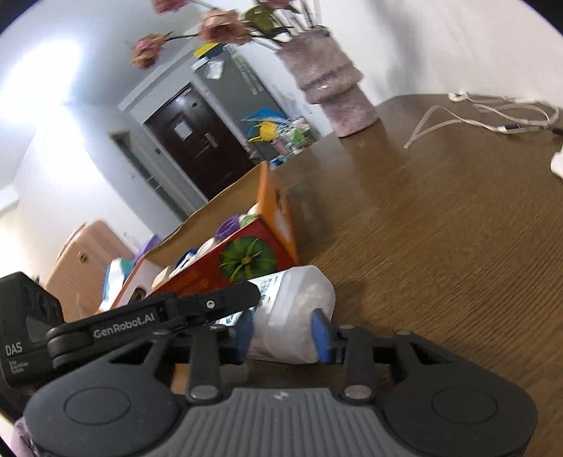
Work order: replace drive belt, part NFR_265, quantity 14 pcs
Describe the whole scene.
A tilted view shows a brown table holding a shiny white item, a red box with things in it, a vase of dried-looking flowers and a white cable. Black gripper parts fill the lower edge of the picture. White walls and a dark door are blurred in the background.

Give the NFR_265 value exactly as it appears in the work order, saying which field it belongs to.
Part NFR_265

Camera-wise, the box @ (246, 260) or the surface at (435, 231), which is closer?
The surface at (435, 231).

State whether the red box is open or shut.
The red box is open.

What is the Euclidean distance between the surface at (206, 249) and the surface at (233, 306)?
About 12.0 inches.

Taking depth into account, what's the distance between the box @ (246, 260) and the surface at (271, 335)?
About 4.9 inches.

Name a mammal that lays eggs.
The platypus is a mammal that lays eggs.

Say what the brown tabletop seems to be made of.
Wood or wood-look laminate

